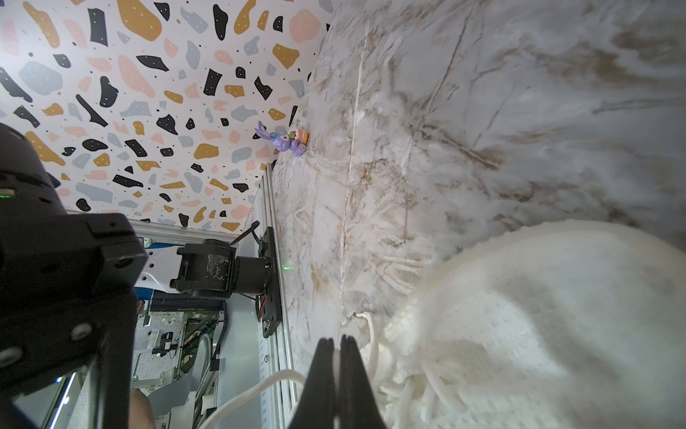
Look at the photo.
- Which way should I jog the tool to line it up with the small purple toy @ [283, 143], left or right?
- Left
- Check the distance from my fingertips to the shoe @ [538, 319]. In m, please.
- 0.081 m
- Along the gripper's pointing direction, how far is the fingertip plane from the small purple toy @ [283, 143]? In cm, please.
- 36.8 cm
